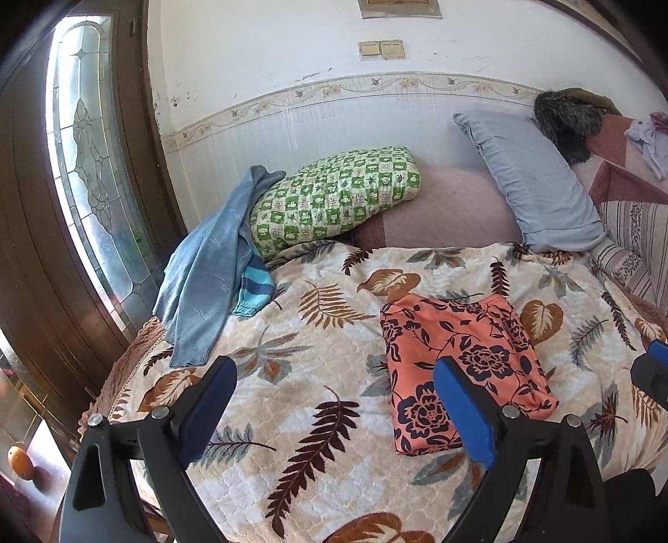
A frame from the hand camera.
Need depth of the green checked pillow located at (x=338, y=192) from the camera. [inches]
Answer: It's roughly 26.2 in from the lens.
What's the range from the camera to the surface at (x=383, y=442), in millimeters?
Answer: It's about 286 mm away.
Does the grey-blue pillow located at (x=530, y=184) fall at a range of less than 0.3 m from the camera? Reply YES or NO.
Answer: NO
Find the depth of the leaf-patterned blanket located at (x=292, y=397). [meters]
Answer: Close to 0.360 m.
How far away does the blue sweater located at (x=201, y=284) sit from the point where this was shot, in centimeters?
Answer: 59.2 cm.
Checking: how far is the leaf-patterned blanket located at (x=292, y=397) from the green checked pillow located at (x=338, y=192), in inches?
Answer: That's roughly 20.8 in.
